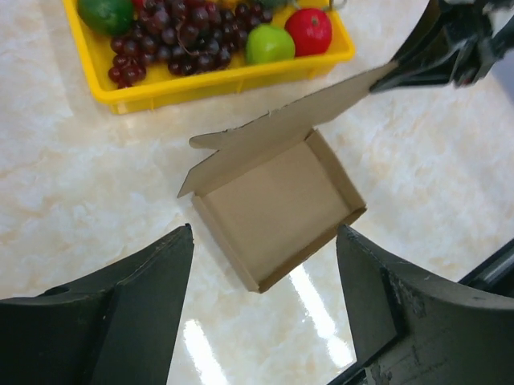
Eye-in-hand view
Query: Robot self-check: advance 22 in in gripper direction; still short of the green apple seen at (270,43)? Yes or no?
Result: No
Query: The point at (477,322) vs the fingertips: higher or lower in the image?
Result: Lower
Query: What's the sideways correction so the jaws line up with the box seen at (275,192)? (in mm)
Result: Right 17 mm
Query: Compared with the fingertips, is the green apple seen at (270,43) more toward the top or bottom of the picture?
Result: Top
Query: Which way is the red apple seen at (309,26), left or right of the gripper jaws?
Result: Right
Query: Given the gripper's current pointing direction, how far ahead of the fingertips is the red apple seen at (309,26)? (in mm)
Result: 391 mm
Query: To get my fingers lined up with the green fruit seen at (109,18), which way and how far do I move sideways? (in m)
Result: Left 0.186 m
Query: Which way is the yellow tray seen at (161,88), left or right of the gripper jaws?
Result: Left
